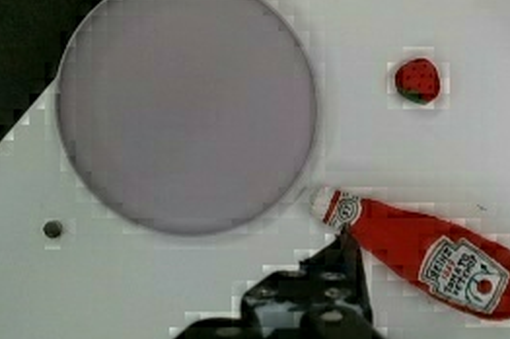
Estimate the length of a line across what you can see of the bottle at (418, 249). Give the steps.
Real span ≈ 6.3 cm
Opposite edges: (405, 278), (434, 216)
Span in the image = √((434 - 405)² + (278 - 216)²) = 68 px
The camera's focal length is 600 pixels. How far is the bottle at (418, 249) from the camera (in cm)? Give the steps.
Distance = focal length × real span / span in the image = 600 × 6.3 / 68 = 55.6 cm
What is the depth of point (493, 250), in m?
0.547
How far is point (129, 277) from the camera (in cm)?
57.5
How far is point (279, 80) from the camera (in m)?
0.577
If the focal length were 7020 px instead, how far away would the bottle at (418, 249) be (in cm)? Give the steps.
Distance = focal length × real span / span in the image = 7020 × 6.3 / 68 = 650.4 cm
